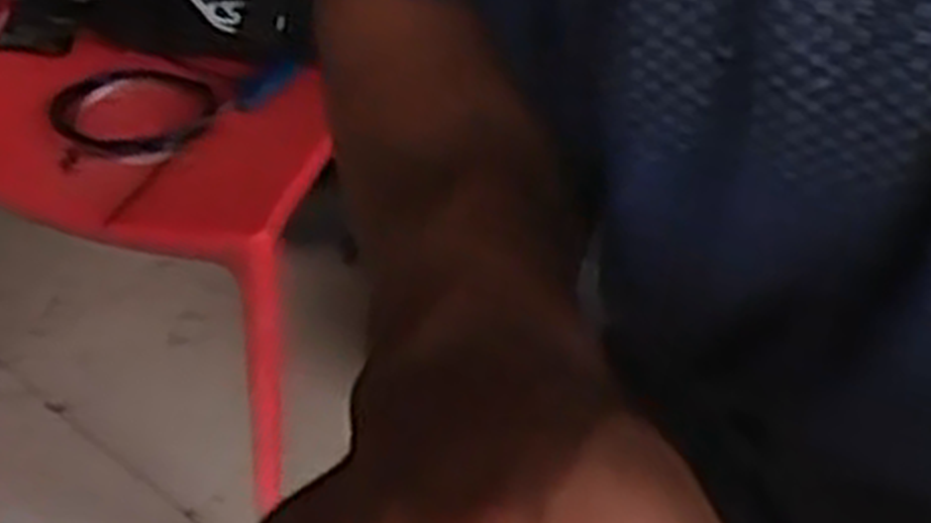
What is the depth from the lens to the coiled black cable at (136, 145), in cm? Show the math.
Opposite edges: (48, 116), (221, 107)
Actual span parallel to the image plane ≈ 16.9 cm
Span in pixels = √((221 − 48)² + (116 − 107)²) = 173 px
Focal length ≈ 1470 px
Distance = focal length × actual span ÷ span in pixels = 1470 × 16.9 ÷ 173 = 143.6 cm
